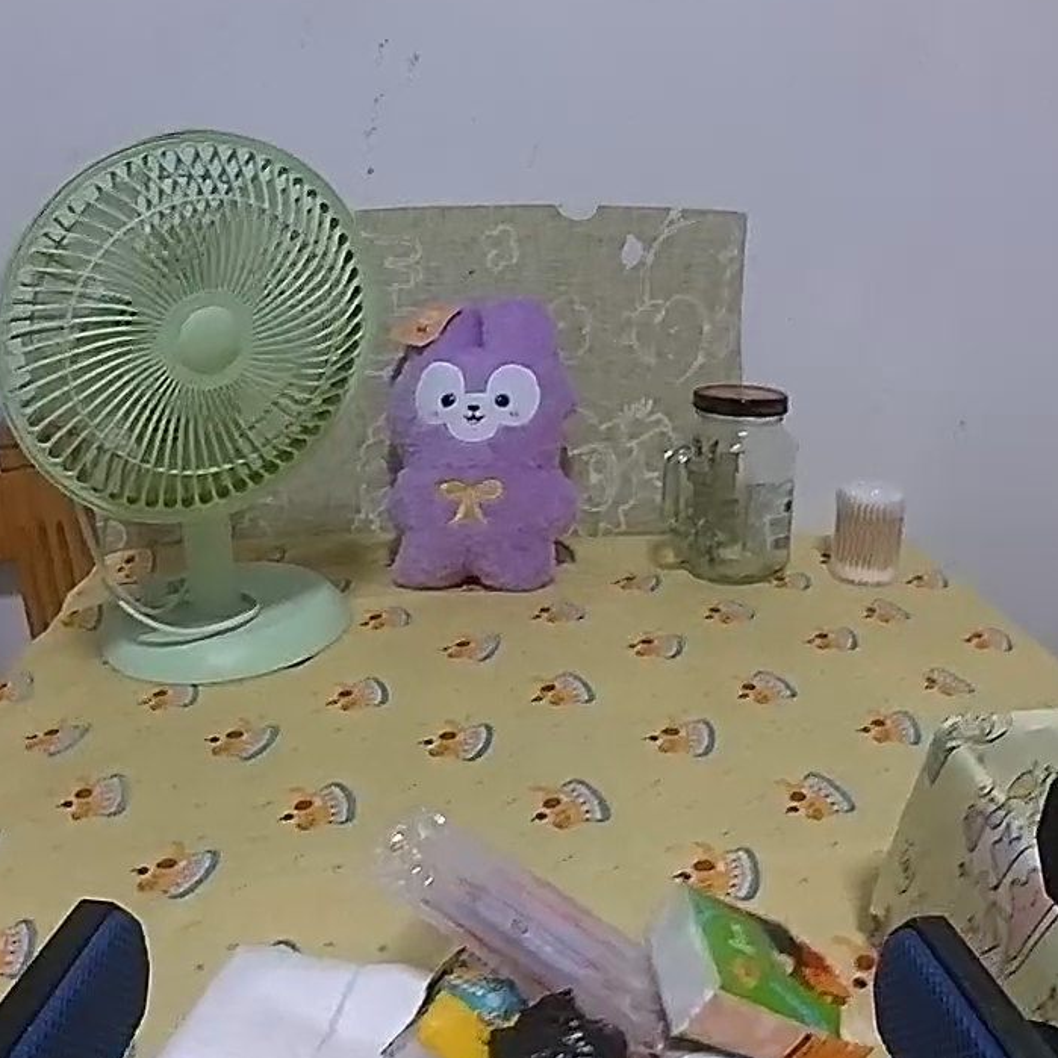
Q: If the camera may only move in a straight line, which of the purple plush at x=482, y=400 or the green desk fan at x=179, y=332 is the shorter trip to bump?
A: the green desk fan
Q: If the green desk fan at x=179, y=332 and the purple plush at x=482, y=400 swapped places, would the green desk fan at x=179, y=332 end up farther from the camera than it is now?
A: yes
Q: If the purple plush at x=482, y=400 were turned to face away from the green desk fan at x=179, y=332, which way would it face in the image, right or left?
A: right
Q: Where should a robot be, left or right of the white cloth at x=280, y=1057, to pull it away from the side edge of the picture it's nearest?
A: right
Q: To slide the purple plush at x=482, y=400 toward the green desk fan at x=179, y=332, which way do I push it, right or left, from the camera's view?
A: left
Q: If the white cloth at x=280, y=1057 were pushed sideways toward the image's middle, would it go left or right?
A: right
